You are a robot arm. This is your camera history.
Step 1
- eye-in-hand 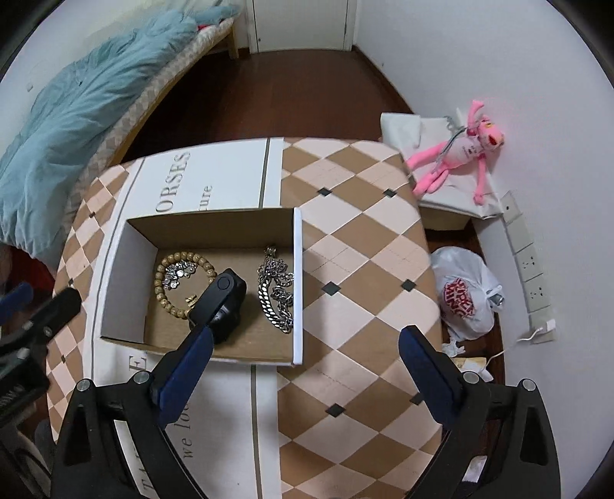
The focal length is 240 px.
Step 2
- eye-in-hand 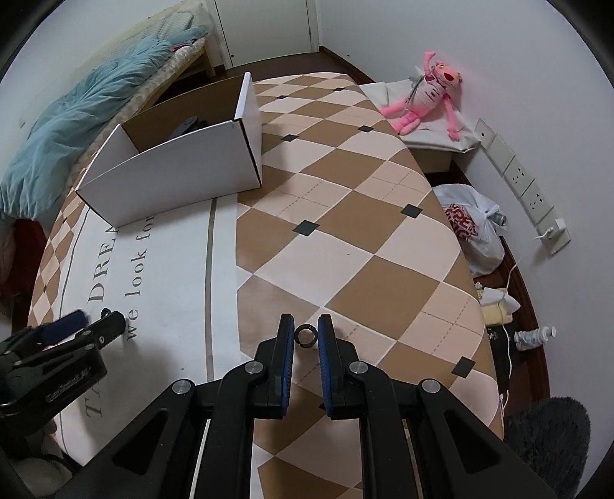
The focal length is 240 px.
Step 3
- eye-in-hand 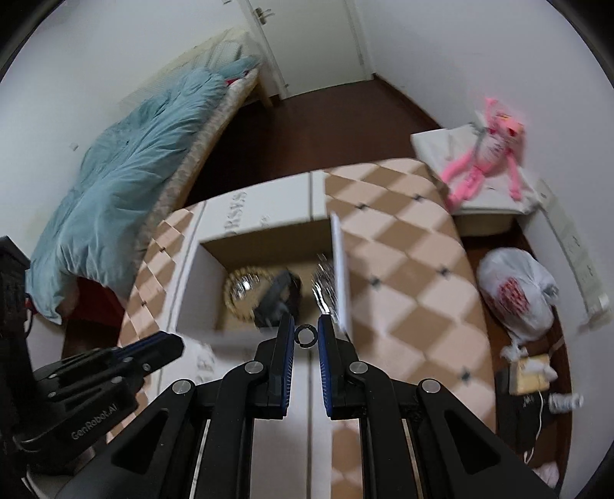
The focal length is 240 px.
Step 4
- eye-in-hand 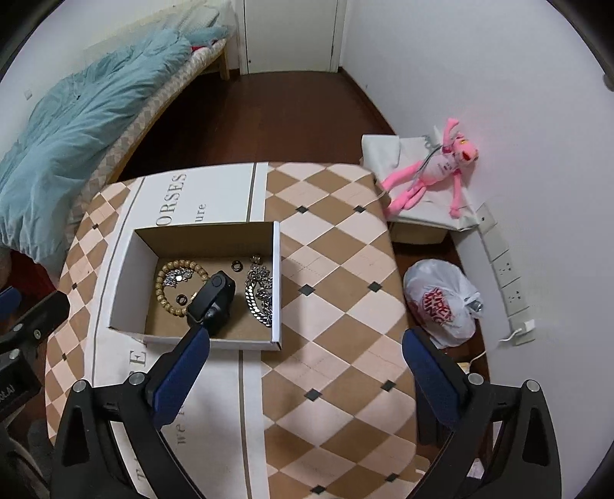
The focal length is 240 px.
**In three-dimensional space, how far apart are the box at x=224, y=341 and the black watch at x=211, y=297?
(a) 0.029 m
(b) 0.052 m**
(b)

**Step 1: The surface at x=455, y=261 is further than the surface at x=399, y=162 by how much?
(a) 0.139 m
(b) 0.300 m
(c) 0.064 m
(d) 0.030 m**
(b)

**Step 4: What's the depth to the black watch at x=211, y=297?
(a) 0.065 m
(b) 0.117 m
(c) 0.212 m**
(c)

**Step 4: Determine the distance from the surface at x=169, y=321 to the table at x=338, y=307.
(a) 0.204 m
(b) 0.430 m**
(a)

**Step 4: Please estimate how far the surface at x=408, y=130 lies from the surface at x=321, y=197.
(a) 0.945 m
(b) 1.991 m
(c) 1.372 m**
(a)

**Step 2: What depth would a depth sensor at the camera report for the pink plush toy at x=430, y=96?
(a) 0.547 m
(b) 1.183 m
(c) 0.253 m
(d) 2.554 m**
(a)

